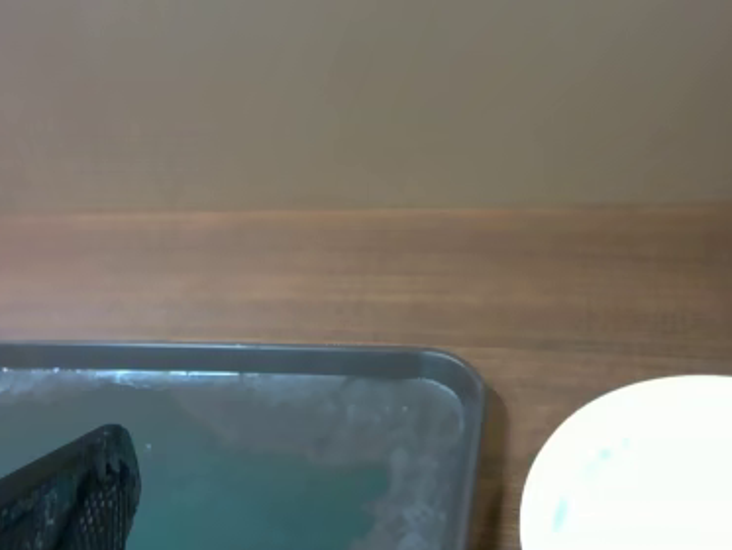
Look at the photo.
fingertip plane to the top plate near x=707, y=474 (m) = 0.160
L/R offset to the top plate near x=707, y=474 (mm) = 128 right
